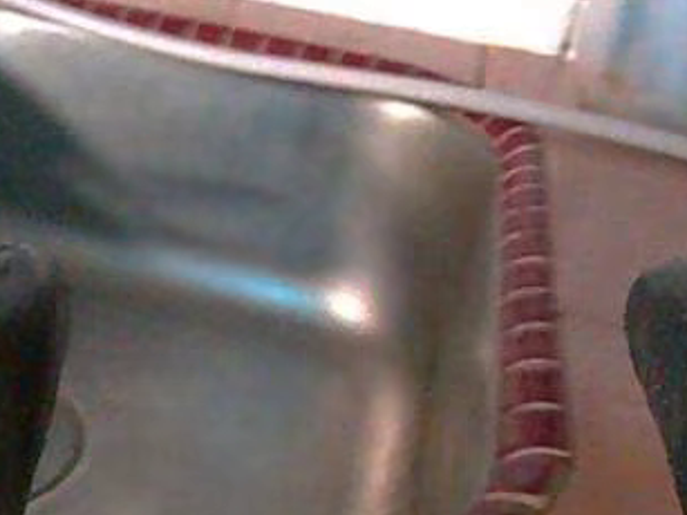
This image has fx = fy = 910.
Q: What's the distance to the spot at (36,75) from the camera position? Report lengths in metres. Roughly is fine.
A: 0.47
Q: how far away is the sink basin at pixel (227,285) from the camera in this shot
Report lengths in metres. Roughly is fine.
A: 0.51
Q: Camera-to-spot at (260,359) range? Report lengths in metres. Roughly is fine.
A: 0.49
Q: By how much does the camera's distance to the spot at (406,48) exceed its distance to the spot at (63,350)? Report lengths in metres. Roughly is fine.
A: 0.39
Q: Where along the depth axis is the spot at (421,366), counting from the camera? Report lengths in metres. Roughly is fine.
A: 0.44
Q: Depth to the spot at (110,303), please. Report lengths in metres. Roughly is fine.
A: 0.50
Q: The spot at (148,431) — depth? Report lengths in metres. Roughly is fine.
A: 0.44
